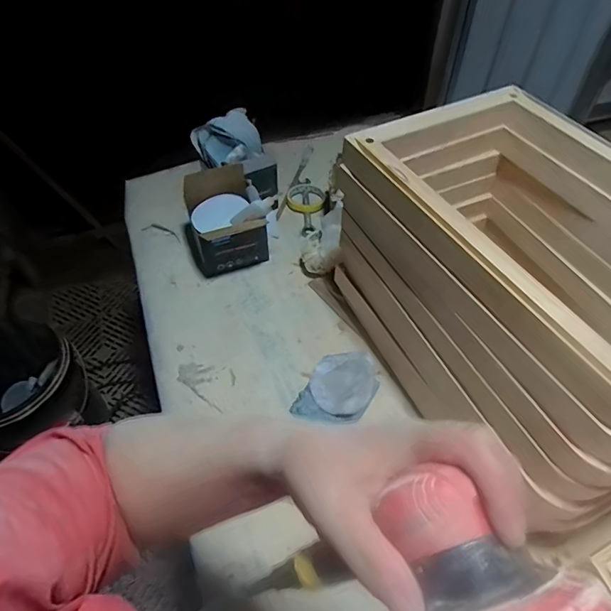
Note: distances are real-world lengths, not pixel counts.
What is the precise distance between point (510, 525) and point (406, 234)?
1.819 feet

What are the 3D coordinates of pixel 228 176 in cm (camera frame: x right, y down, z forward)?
(-15.8, -26.4, 90.6)

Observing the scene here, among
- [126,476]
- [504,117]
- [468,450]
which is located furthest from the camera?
[504,117]

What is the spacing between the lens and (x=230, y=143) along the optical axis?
3.053 feet

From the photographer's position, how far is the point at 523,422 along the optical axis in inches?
24.33

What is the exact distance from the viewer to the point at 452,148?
69.1 centimetres

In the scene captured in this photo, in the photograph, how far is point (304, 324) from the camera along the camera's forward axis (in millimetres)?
827

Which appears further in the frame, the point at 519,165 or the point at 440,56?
the point at 440,56

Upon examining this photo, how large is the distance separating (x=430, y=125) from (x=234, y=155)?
404 millimetres

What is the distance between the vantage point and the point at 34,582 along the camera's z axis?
0.227 meters

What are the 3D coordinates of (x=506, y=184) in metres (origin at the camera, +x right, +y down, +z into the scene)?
(0.350, -0.211, 0.774)

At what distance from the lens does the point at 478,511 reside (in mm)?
188

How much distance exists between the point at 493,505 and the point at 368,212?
1.838 ft

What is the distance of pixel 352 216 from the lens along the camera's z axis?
71.4 cm

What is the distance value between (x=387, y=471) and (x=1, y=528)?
0.203 m

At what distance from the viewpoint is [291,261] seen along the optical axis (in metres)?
0.937

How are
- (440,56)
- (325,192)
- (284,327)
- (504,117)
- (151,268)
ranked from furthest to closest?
(440,56), (325,192), (151,268), (284,327), (504,117)

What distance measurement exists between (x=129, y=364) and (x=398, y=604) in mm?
1652

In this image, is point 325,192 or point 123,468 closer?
point 123,468

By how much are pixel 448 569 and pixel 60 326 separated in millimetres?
1973

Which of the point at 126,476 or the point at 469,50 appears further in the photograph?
the point at 469,50

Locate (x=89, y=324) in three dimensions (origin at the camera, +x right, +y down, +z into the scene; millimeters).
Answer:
(-904, 79, 1853)

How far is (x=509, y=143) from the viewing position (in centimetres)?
72.4
